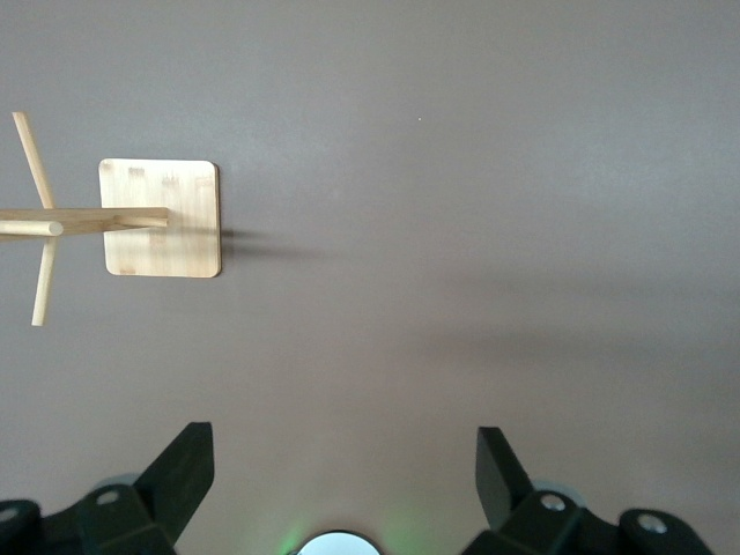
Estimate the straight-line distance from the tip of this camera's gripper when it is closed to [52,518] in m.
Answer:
0.088

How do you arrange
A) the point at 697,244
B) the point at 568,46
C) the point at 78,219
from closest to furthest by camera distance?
1. the point at 78,219
2. the point at 568,46
3. the point at 697,244

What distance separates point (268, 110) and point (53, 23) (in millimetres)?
300

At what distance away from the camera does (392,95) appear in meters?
0.598

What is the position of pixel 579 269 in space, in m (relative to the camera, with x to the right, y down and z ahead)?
(0.293, -0.018, 0.635)

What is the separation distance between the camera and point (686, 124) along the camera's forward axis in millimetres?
601

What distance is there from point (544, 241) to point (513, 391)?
0.741ft

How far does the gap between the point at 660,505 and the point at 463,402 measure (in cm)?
36.0

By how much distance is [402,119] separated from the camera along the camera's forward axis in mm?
603

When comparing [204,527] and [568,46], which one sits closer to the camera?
[568,46]

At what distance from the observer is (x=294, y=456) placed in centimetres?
68.7

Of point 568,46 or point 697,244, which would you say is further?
point 697,244

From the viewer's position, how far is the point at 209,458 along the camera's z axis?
0.151m

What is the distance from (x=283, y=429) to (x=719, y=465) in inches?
26.41

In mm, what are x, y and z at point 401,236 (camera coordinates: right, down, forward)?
(39, -64, 629)

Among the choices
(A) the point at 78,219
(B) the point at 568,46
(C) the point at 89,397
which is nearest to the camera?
(A) the point at 78,219

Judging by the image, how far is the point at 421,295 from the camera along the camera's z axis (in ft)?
2.110

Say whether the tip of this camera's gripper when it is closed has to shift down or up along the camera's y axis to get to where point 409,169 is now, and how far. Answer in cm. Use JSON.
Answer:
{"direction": "up", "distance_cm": 21.7}

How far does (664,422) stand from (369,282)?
0.495 meters

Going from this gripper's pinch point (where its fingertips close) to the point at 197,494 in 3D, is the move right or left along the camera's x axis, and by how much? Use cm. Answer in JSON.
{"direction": "left", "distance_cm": 4.5}

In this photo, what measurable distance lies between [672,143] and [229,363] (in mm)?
696

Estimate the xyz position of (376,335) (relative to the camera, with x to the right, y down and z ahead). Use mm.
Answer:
(4, 78, 654)

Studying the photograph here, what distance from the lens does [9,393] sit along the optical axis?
0.673 m

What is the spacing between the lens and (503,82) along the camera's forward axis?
23.38 inches

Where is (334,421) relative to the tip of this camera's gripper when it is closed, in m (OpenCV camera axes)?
(-0.048, 0.148, 0.512)

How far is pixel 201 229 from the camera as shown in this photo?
62.0 centimetres
